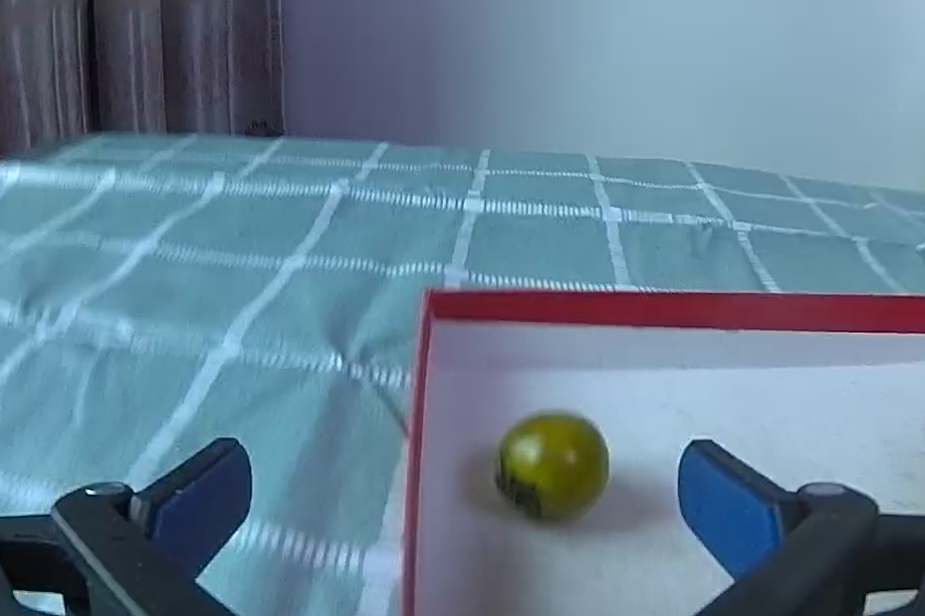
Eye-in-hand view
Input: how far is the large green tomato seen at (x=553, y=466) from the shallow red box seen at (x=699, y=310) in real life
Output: 12.6 cm
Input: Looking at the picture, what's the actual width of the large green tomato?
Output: 3.4 cm
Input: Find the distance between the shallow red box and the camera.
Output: 30.5 cm
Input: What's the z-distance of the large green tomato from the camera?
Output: 21.0 cm
